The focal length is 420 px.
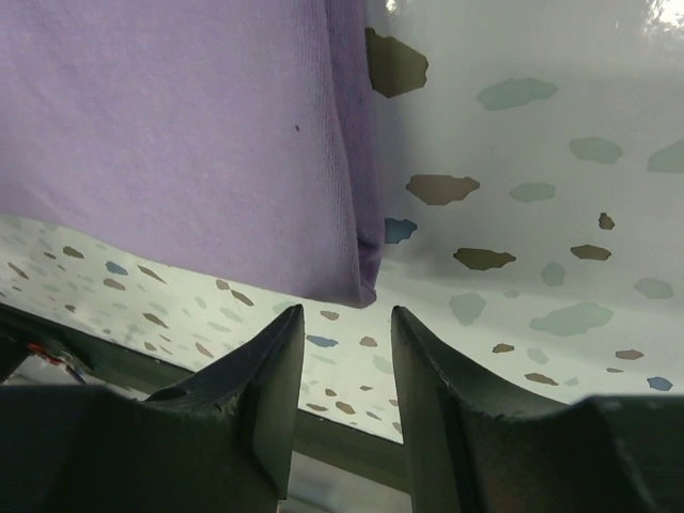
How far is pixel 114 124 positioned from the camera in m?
0.133

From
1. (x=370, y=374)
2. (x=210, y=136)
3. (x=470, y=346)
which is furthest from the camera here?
(x=370, y=374)

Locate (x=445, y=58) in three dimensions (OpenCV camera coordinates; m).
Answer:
(0.022, -0.047, 0.096)

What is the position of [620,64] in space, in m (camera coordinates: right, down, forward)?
(0.055, -0.041, 0.085)

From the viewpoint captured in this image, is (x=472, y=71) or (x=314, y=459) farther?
(x=314, y=459)

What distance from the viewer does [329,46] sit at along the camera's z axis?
0.094 meters

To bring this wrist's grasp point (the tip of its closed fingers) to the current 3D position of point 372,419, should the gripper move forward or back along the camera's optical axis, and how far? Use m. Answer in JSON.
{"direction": "forward", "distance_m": 0.141}

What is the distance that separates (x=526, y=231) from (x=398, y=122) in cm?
5.0

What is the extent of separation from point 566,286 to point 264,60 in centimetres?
11.2

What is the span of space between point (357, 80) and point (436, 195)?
0.043 meters

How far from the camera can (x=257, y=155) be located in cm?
11.7

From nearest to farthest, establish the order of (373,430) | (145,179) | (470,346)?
1. (145,179)
2. (470,346)
3. (373,430)

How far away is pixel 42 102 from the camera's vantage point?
0.140 metres

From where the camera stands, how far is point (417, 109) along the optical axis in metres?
0.108

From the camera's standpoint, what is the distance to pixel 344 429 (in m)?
0.324

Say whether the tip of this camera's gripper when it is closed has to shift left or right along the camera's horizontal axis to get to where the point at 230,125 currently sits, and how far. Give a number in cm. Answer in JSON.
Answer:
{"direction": "left", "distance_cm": 3.1}

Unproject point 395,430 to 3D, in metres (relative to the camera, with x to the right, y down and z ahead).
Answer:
(0.031, 0.116, 0.291)

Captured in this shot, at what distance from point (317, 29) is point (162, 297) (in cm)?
21.4

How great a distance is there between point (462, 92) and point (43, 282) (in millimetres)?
354

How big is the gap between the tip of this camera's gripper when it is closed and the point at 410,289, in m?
0.031

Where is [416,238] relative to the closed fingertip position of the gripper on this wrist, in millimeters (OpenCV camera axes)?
(24, -26, -6)

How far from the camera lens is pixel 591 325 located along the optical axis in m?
0.145

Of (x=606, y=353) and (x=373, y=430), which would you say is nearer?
(x=606, y=353)

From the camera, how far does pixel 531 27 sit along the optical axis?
8.6 cm

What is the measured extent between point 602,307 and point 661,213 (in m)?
0.042

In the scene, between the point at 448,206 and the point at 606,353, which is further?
the point at 606,353

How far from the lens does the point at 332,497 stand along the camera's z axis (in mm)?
491
